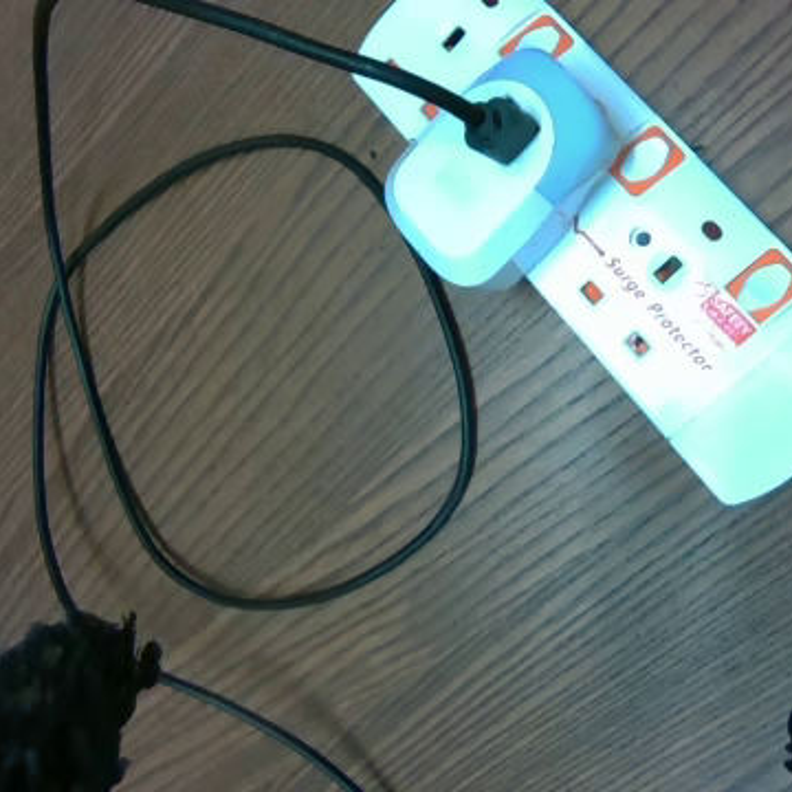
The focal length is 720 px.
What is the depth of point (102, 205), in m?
0.338
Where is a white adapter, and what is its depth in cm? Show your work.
Pixel: (487, 170)
Edge pixels: (421, 256), (584, 92)
Apparent size = √((584 - 421)² + (256 - 92)²) = 231 px
Physical size ≈ 6.6 cm
Distance = focal length · physical size / apparent size = 720 · 6.6 / 231 = 20.6 cm
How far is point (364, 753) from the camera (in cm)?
30.3
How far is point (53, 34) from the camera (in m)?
0.344
